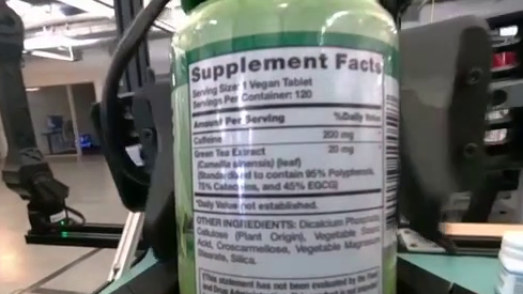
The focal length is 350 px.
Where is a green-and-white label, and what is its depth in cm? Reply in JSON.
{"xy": [287, 182], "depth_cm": 6.3}
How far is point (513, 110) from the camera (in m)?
0.13
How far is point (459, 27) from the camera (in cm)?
10.8
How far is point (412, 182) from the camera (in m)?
0.07
